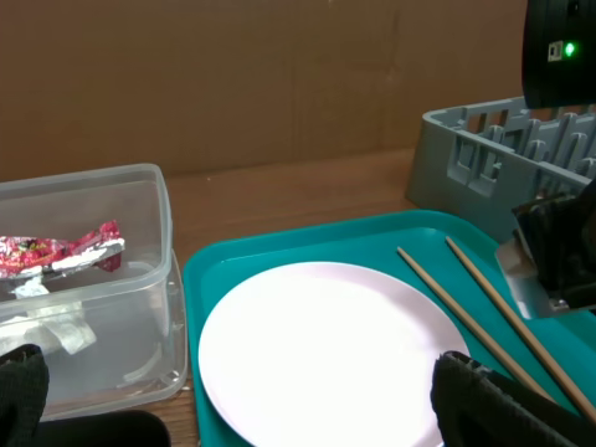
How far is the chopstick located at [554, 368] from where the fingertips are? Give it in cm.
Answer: 28.7 centimeters
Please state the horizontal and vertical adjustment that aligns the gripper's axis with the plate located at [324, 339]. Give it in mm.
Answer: right 64 millimeters; down 144 millimeters
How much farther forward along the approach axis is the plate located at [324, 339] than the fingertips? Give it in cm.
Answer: 17.0 centimeters
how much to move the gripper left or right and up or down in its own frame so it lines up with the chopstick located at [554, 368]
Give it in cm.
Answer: right 21.5 centimeters; down 13.7 centimeters
